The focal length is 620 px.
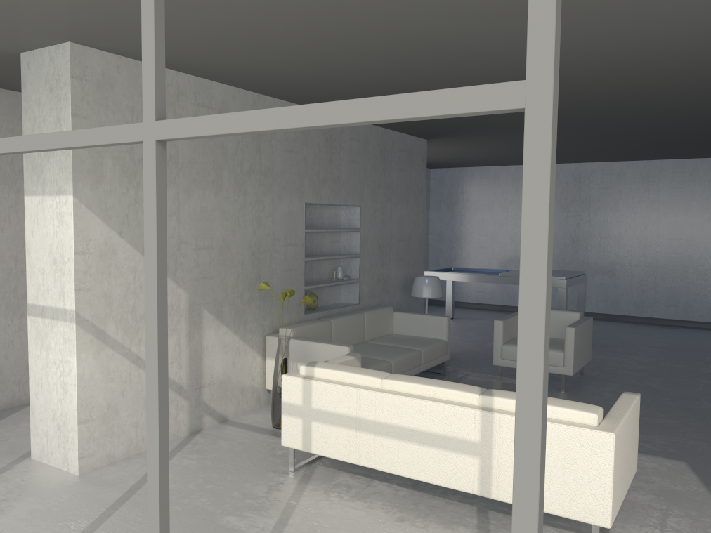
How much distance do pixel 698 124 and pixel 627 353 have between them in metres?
2.74

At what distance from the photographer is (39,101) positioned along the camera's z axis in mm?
3673

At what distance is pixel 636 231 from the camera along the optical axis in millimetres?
9556

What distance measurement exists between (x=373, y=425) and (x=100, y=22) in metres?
2.53

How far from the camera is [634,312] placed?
9.63 metres

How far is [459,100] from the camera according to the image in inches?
46.6

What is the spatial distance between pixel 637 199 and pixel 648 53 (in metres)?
6.51

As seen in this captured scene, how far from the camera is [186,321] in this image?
4.33 metres

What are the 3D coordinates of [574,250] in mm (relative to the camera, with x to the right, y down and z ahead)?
(3534, -261, 10058)

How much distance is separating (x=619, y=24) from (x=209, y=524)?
10.5 ft

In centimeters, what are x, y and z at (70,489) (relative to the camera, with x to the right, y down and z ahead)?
(-159, 125, 348)

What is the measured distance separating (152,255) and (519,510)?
1.10 meters

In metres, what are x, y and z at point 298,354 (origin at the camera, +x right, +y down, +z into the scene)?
(-0.45, 0.68, 4.85)

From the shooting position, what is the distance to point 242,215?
4.76 m

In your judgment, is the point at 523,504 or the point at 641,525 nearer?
the point at 523,504

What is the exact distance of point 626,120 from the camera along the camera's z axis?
19.3 ft

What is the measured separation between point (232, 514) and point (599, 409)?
1.90 meters

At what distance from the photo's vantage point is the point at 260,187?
4920mm

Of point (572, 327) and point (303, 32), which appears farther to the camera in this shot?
point (572, 327)

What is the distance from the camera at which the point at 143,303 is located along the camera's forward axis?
4014 mm

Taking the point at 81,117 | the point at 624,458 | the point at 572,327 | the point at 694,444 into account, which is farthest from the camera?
the point at 572,327

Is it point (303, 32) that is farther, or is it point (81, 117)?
point (81, 117)

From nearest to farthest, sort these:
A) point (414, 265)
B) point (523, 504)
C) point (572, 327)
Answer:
point (523, 504) → point (572, 327) → point (414, 265)
